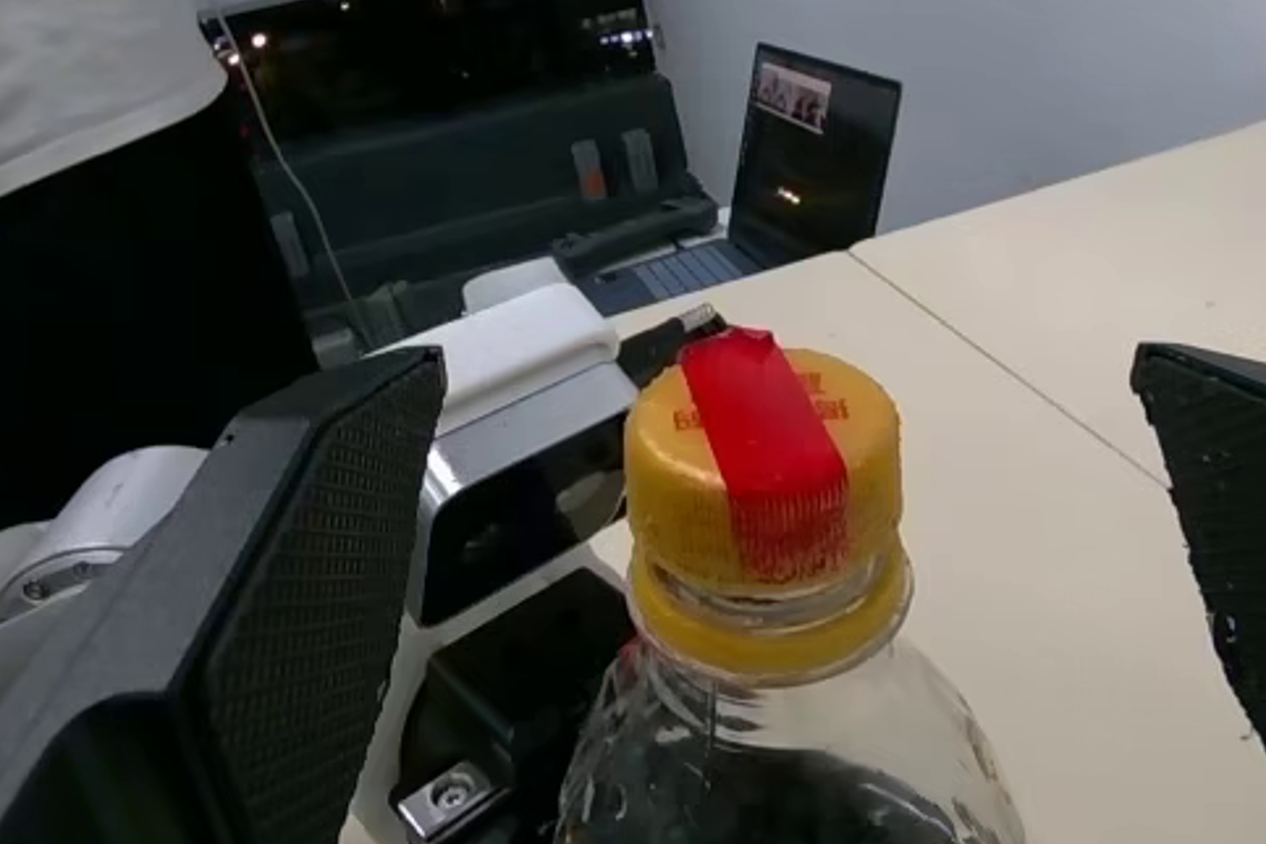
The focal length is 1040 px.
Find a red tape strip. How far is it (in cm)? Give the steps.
Location: (779, 457)
Edge pixels: (721, 469), (828, 435)
Apparent size = √((828 − 721)² + (469 − 435)²) = 112 px
Real size ≈ 1.0 cm
Depth = focal length × real size / apparent size = 1040 × 1.0 / 112 = 9.3 cm
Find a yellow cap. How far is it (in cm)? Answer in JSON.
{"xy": [785, 528], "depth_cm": 9.0}
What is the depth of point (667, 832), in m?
0.115
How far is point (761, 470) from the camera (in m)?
0.090
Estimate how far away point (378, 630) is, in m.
0.084
